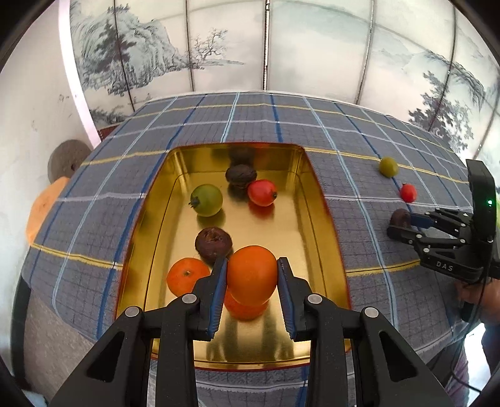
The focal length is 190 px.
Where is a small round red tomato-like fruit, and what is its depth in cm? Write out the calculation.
Position in the image: (262, 194)
Opposite edges: (248, 195), (276, 190)
Apparent size = √((276 − 248)² + (195 − 190)²) = 28 px
Real size ≈ 3.1 cm
Distance from the camera = focal length × real size ÷ apparent size = 190 × 3.1 ÷ 28 = 21.0 cm
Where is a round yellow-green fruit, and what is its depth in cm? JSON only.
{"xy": [387, 167], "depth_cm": 25.8}
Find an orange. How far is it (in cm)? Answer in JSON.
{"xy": [252, 267], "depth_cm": 10.2}
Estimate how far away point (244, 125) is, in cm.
36.0
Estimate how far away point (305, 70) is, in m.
0.699
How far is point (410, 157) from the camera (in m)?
0.336
